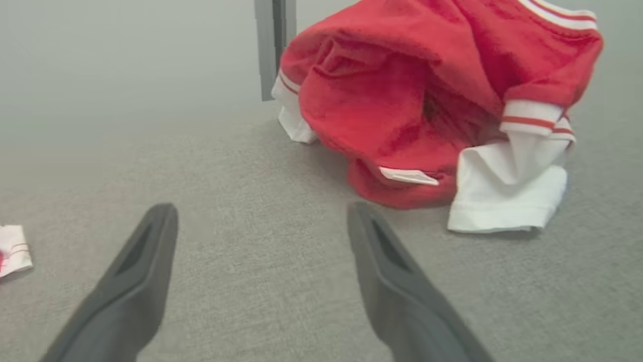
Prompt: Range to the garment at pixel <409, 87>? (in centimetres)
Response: 26.0 cm

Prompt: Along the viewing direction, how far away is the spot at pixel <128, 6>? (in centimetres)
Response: 59.4 cm

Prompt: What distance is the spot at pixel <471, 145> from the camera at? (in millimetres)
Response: 279 mm

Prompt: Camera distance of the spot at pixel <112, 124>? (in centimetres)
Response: 66.0 cm

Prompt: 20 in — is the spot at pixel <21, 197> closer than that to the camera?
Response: yep

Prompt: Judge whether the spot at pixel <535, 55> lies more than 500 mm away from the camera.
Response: nope

